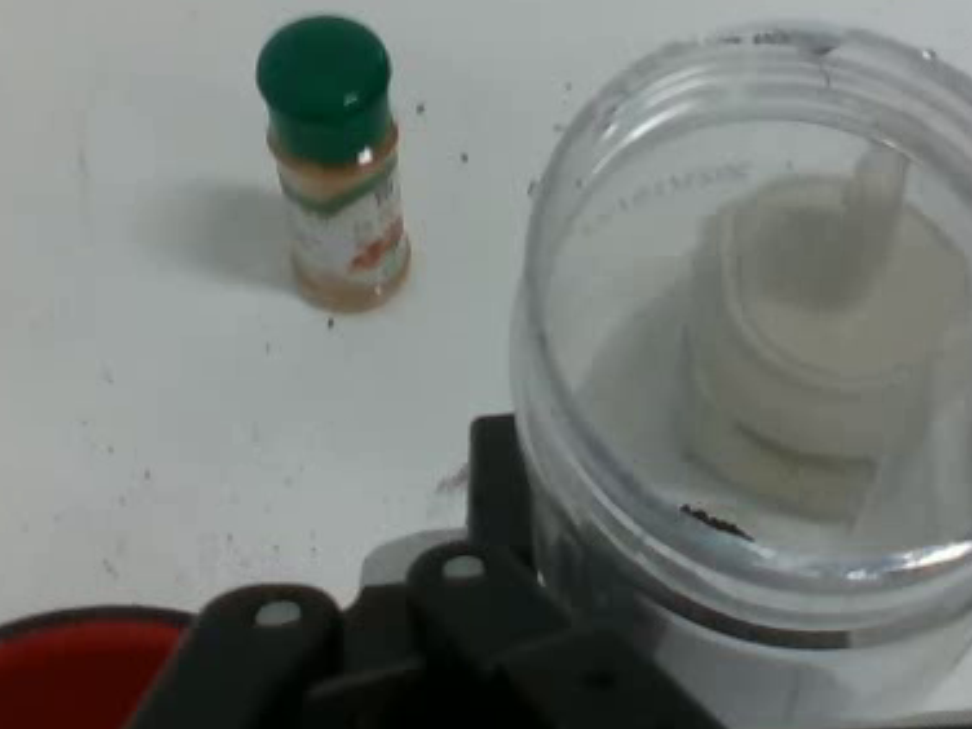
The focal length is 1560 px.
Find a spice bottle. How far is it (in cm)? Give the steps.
Location: (321, 65)
Endpoints: (280, 169), (395, 157)
Apparent size = √((395 - 280)² + (169 - 157)²) = 116 px
True size ≈ 3.3 cm
Distance = focal length × true size / apparent size = 1560 × 3.3 / 116 = 44.4 cm
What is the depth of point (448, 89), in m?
0.55
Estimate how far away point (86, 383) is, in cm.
48.2
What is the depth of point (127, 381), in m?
0.48
